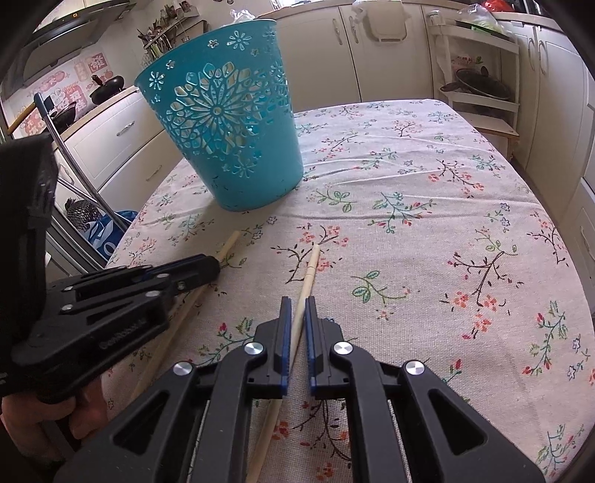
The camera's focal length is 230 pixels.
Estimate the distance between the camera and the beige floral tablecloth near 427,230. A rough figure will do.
0.14 m
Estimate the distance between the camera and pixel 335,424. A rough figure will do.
0.08 m
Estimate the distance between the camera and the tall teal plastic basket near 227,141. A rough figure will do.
0.15 m
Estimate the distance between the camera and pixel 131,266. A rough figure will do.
0.21 m
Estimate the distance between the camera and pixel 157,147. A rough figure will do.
1.07 m
